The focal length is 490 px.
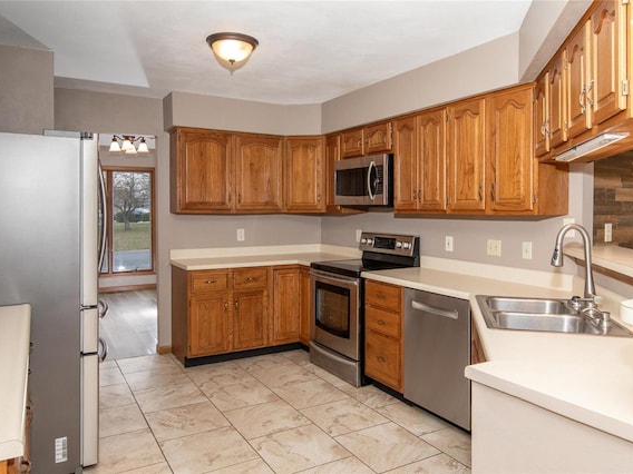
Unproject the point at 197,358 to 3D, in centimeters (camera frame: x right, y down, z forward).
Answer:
(-103, 106, 423)

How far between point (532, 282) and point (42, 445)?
2.87 meters

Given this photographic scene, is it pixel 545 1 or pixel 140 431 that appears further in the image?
pixel 140 431

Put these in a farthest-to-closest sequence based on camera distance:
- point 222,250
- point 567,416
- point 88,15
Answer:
point 222,250 → point 88,15 → point 567,416

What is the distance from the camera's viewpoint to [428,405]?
10.2 ft

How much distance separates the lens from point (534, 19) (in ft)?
7.86

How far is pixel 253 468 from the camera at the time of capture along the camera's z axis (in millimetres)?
2571

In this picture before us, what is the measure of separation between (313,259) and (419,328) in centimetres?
166

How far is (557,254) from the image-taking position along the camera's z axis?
83.7 inches

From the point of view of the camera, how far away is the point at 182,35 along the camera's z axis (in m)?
2.93

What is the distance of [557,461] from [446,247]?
2.57 m

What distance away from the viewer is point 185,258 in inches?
183

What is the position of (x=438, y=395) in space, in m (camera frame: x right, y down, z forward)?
(0.76, 0.99, 3.03)

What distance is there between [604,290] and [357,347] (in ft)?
6.02

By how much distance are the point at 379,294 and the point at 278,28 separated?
1.89 metres

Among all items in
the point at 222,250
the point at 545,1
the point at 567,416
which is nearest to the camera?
the point at 567,416

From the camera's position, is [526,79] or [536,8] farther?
[526,79]

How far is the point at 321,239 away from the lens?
5.32m

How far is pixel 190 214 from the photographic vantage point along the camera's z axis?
15.0 ft

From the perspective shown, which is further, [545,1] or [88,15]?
[88,15]

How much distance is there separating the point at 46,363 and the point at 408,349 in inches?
83.9

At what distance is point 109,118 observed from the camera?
4.34m

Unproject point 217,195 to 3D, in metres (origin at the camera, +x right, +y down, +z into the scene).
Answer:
(-0.91, -0.39, 4.50)
